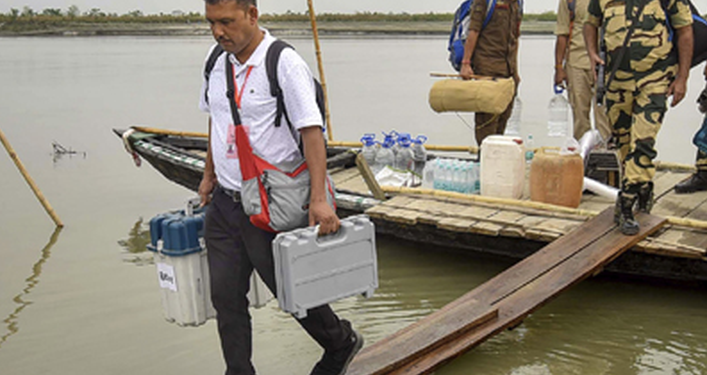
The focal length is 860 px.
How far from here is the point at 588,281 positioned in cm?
651

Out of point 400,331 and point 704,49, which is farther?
point 704,49

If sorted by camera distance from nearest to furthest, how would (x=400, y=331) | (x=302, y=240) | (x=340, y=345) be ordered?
(x=302, y=240) → (x=340, y=345) → (x=400, y=331)

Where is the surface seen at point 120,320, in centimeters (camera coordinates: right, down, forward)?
(-170, 97, 621)

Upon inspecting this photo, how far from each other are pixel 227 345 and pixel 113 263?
443 centimetres

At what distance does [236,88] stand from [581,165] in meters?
3.97

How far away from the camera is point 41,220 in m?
9.82

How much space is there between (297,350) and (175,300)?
162 cm

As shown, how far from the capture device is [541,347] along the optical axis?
5.34 m

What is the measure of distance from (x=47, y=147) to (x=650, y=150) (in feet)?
41.6

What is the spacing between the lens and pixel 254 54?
3.55m

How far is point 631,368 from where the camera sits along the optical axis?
5.01 meters

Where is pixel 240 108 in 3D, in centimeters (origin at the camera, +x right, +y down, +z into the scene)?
(-47, -33, 356)

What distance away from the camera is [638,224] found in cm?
595

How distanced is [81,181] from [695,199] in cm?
854

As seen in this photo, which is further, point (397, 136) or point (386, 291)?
point (397, 136)

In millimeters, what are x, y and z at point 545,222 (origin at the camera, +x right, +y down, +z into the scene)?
(1392, 254, 6314)

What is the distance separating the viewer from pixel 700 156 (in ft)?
24.2

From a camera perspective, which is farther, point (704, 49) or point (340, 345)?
point (704, 49)

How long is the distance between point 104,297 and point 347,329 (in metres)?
3.32

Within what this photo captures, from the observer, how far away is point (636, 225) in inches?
230

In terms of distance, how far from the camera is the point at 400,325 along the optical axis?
19.4 ft

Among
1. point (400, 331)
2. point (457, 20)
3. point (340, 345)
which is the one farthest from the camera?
point (457, 20)
